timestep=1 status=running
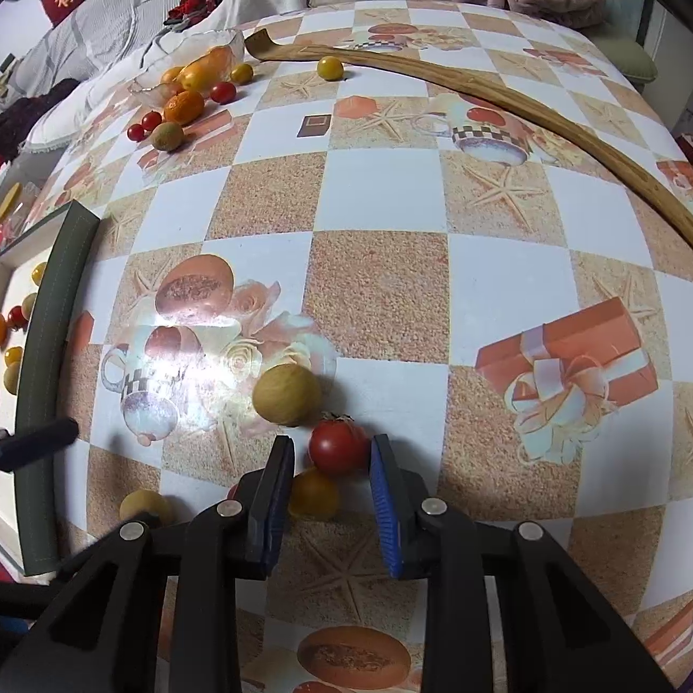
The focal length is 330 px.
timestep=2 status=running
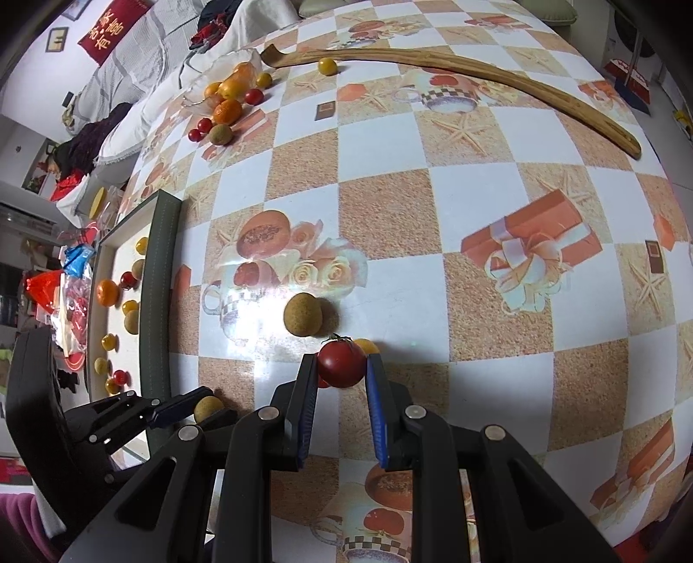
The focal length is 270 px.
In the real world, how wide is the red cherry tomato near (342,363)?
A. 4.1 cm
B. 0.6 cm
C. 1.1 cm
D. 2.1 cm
D
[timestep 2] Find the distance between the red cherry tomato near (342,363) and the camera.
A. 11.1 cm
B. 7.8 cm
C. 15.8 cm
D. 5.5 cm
A
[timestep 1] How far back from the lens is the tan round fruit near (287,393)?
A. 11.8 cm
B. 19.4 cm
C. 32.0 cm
A
